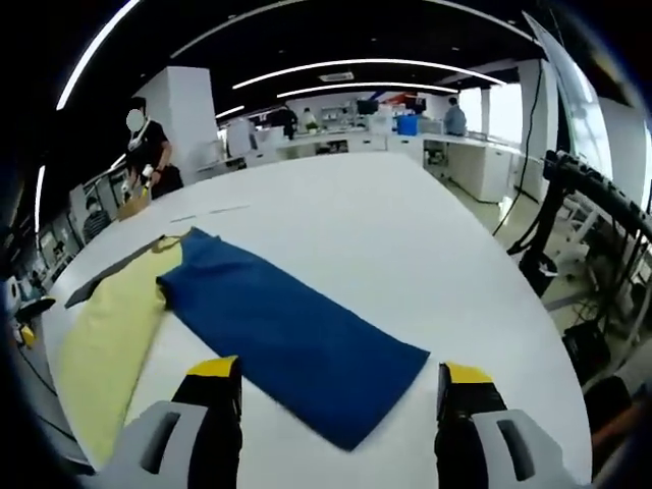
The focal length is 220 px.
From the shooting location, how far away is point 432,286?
0.195 metres

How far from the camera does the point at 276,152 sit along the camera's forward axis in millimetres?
2100

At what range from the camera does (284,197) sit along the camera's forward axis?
468mm

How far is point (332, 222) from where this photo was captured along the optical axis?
32.9 cm

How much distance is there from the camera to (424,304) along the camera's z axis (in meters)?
0.178

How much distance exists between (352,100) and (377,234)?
6.557 meters

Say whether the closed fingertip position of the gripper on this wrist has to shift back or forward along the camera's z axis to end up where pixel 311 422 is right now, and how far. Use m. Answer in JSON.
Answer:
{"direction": "back", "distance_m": 0.019}

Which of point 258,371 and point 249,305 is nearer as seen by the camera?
point 258,371

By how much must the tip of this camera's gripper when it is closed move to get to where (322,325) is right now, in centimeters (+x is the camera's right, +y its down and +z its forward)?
(-2.3, -0.4, 4.3)

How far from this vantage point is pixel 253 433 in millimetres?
101

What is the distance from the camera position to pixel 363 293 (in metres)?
0.199

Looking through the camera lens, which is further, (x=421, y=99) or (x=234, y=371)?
(x=421, y=99)

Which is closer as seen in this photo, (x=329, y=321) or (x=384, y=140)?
(x=329, y=321)

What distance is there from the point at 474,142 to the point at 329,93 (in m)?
4.746

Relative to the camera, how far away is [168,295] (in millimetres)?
200

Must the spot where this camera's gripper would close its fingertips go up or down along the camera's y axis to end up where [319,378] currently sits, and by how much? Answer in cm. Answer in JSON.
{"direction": "down", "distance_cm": 2.4}

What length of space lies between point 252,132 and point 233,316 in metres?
2.593

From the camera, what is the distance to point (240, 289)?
0.715 ft

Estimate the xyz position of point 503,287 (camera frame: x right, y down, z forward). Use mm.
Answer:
(174, 26, 175)

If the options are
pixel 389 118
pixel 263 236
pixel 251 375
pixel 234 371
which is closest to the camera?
pixel 234 371

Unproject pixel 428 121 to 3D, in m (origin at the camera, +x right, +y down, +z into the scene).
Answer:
(1.371, -2.107, 2.508)

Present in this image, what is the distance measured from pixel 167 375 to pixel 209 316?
79mm

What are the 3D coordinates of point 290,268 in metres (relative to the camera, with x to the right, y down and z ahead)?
(-0.052, 0.006, 0.244)

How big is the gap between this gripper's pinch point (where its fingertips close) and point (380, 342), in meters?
0.033

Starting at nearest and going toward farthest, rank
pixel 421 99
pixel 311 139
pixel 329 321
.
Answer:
1. pixel 329 321
2. pixel 311 139
3. pixel 421 99

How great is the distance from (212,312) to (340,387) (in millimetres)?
152

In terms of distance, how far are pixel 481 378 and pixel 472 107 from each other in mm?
6092
